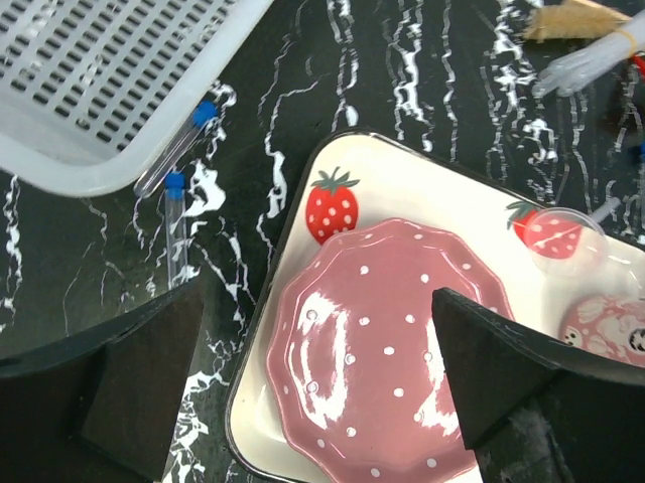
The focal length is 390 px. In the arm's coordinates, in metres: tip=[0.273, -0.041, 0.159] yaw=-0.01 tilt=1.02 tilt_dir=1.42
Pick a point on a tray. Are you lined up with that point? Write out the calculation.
Tray: pixel (401, 183)
Spot straight below the gripper: (281, 298)
Gap right in the image ≈ 0.098 m
Gap up in the image ≈ 0.094 m
Image right, in the arm's axes = (cos(yaw), sin(yaw)) = (cos(-0.01), sin(-0.01)) = (1.000, -0.010)
Image up, in the arm's axes = (-sin(yaw), cos(yaw)) = (0.010, 1.000)
Move = gap right × image right + gap up × image up = 0.098 × (1.000, -0.010) + 0.094 × (0.010, 1.000) = (0.099, 0.093) m
New position = tip + move = (0.273, -0.041) + (0.099, 0.093) = (0.372, 0.052) m
Length of the move = √(0.099² + 0.093²) = 0.136 m
Lined up (within 0.02 m)? 0.136 ≥ 0.02, so no
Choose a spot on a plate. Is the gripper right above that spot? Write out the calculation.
Plate: pixel (355, 364)
Spot straight below the gripper: (281, 298)
Gap right in the image ≈ 0.057 m
Gap up in the image ≈ -0.047 m
Image right, in the arm's axes = (cos(yaw), sin(yaw)) = (cos(-0.01), sin(-0.01)) = (1.000, -0.010)
Image up, in the arm's axes = (-sin(yaw), cos(yaw)) = (0.010, 1.000)
Move = gap right × image right + gap up × image up = 0.057 × (1.000, -0.010) + (-0.047) × (0.010, 1.000) = (0.057, -0.048) m
New position = tip + move = (0.273, -0.041) + (0.057, -0.048) = (0.330, -0.089) m
Length of the move = √(0.057² + (-0.048)²) = 0.075 m
Lined up (within 0.02 m)? 0.075 ≥ 0.02, so no
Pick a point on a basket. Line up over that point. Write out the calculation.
Basket: pixel (104, 77)
Spot straight below the gripper: (281, 298)
Gap right in the image ≈ -0.130 m
Gap up in the image ≈ 0.157 m
Image right, in the arm's axes = (cos(yaw), sin(yaw)) = (cos(-0.01), sin(-0.01)) = (1.000, -0.010)
Image up, in the arm's axes = (-sin(yaw), cos(yaw)) = (0.010, 1.000)
Move = gap right × image right + gap up × image up = -0.130 × (1.000, -0.010) + 0.157 × (0.010, 1.000) = (-0.128, 0.158) m
New position = tip + move = (0.273, -0.041) + (-0.128, 0.158) = (0.145, 0.117) m
Length of the move = √((-0.128)² + 0.158²) = 0.203 m
Lined up before moving (within 0.02 m)? 0.203 ≥ 0.02, so no
